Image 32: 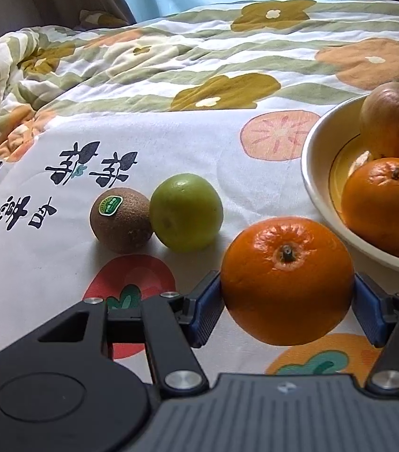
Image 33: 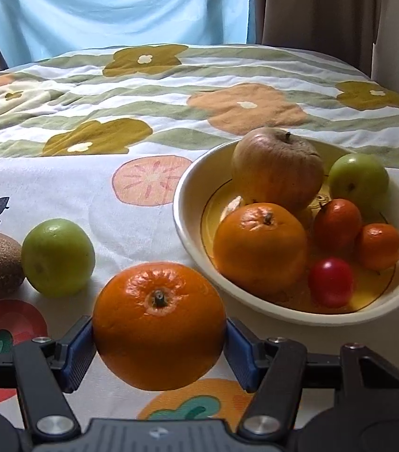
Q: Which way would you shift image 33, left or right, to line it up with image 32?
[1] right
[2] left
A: 1
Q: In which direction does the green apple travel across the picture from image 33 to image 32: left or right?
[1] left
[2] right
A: 2
